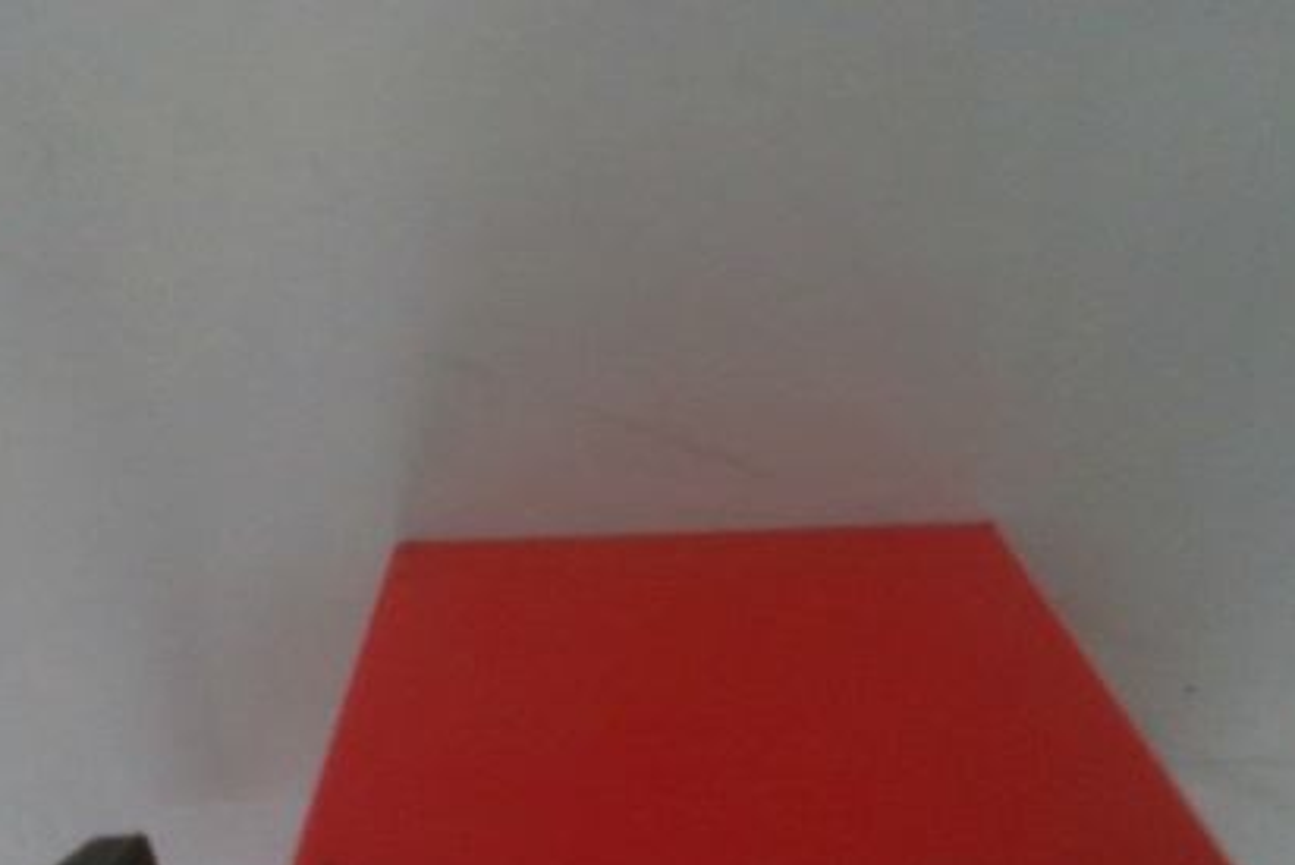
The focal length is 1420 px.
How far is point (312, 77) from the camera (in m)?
0.107
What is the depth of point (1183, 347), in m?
0.113
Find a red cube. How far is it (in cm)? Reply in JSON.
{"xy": [749, 791], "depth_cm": 8.5}
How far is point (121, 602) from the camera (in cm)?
12.2
